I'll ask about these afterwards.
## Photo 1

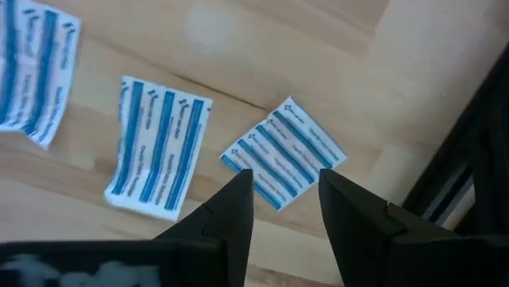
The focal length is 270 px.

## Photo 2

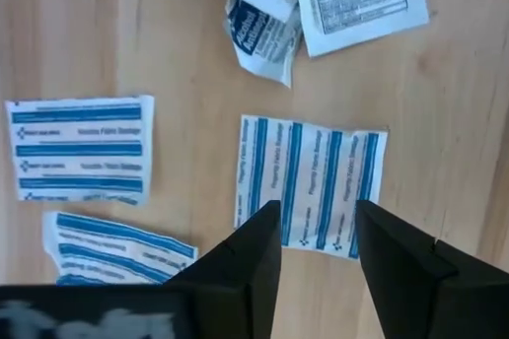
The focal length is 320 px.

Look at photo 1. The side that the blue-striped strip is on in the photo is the left.
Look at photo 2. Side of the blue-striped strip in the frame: right.
